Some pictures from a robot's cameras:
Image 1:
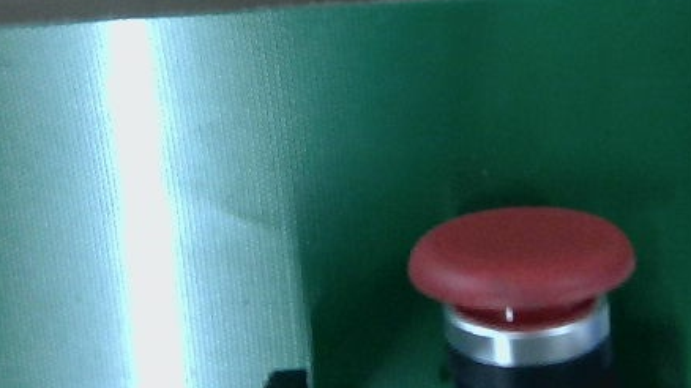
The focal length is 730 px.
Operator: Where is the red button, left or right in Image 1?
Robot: right
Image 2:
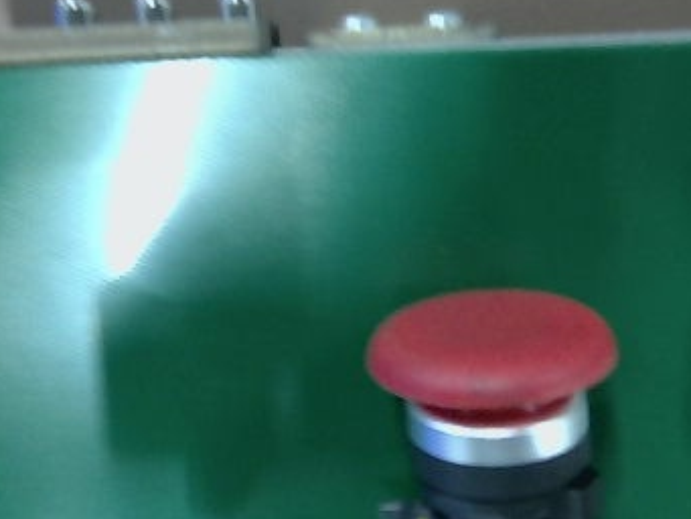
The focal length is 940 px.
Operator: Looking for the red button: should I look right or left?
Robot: right
